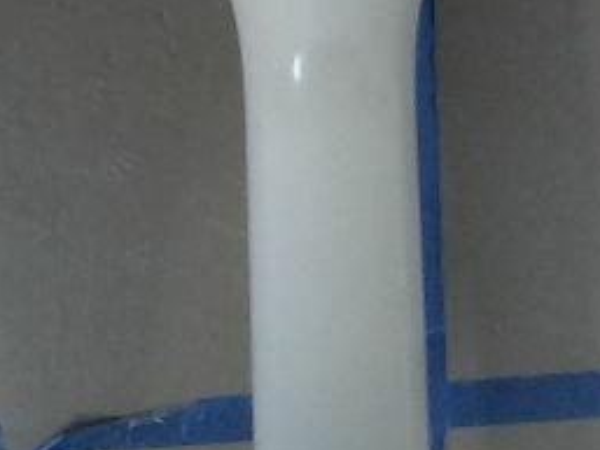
distant one of pixel (349, 206), pixel (24, 250) ... pixel (24, 250)
pixel (141, 241) z distance from camera (centimetres) ... 20.6
pixel (374, 215) range from camera (centimetres) ... 14.2
point-to-point distance pixel (3, 364)–pixel (374, 215) (centimetres) ... 9.9
pixel (575, 26) z distance from camera (centimetres) ... 20.3
true distance pixel (349, 206) to pixel (54, 395) (centimetres) ... 9.5
true distance pixel (141, 241) to pixel (575, 26) (centimetres) ... 9.1
